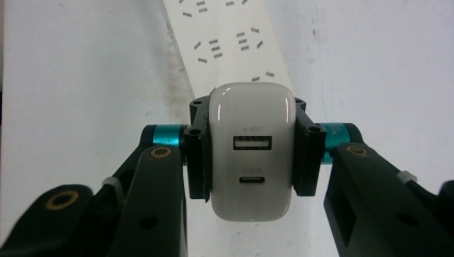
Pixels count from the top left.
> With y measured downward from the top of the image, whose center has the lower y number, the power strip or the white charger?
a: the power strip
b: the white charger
a
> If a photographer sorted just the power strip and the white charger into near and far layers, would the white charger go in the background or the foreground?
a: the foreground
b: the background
a
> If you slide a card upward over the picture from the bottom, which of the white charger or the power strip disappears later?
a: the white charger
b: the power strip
b
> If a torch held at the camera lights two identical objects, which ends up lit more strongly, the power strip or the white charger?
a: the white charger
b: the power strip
a
